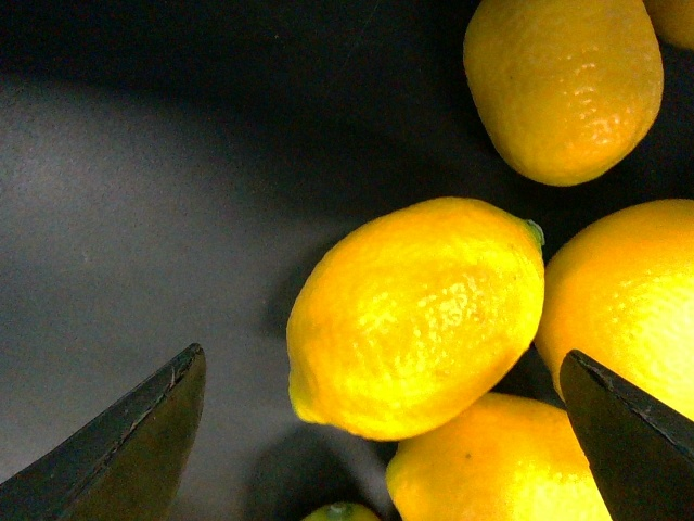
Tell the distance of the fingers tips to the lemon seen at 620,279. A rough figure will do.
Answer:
Something like 0.07 m.
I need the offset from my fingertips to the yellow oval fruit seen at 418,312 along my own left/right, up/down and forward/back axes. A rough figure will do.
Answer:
0.01 m right, 0.01 m up and 0.01 m forward from the fingertips.
